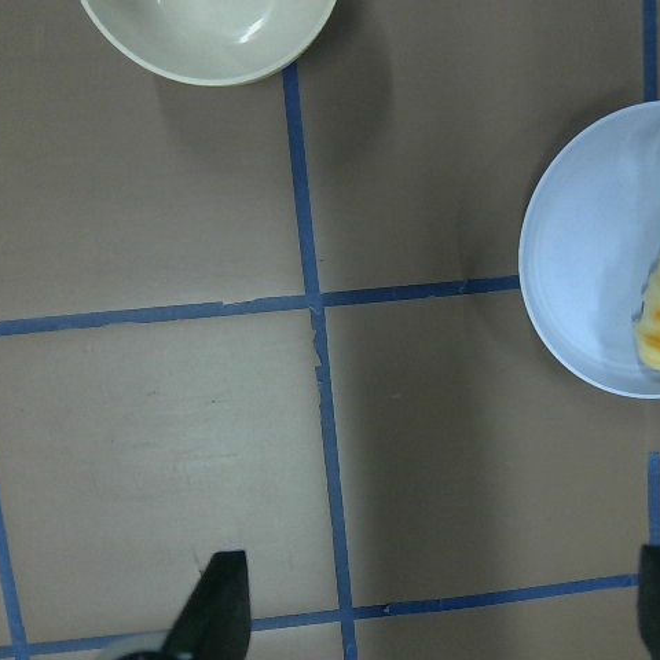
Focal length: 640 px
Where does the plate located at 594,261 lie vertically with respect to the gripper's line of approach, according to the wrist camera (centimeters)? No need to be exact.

Shift 7 centimeters up to line up.

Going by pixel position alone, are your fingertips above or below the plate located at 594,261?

In the image, the fingertips are below the plate located at 594,261.

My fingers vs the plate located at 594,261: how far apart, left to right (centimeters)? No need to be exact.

13 centimeters to the right, roughly.

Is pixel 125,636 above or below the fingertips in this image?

In the image, pixel 125,636 is below the fingertips.

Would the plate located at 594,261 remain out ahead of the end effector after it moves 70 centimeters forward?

No.

